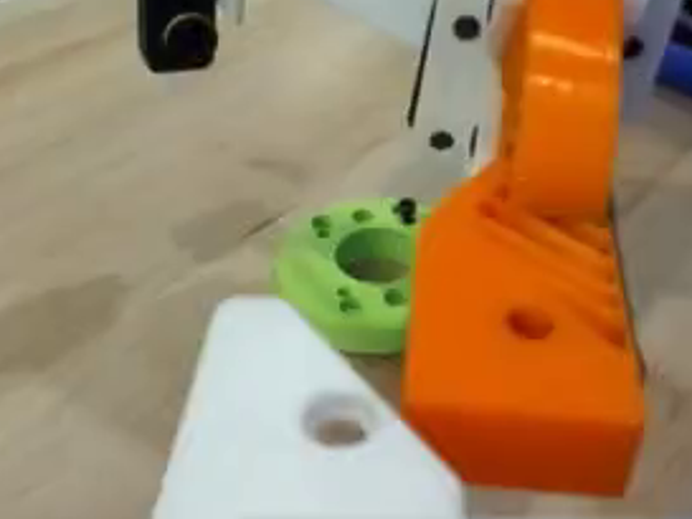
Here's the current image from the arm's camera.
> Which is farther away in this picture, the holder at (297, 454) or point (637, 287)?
point (637, 287)
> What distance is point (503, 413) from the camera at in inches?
5.4 in
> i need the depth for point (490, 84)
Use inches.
10.1 in
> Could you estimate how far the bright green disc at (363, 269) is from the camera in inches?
16.9 in
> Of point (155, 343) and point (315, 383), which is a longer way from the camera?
point (155, 343)
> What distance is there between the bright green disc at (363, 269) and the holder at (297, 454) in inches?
11.6 in
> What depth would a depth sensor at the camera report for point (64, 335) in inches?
16.0 in
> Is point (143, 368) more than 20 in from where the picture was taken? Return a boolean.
false
